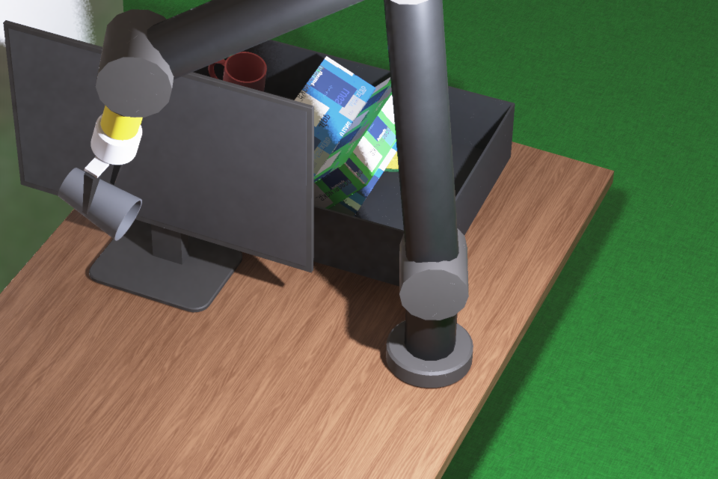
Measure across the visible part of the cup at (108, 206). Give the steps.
Actual size ≈ 12.5 cm
Opposite edges: (66, 178), (132, 222)
Size in the image = √((132 − 66)² + (222 − 178)²) = 79 px
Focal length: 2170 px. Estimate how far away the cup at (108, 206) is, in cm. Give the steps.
Depth = focal length × actual size ÷ size in the image = 2170 × 12.5 ÷ 79 = 343.4 cm
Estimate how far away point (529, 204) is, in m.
3.775
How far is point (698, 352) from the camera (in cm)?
456.3
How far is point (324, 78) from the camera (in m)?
3.804
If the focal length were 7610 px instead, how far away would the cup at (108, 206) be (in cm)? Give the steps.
Depth = focal length × actual size ÷ size in the image = 7610 × 12.5 ÷ 79 = 1204.1 cm
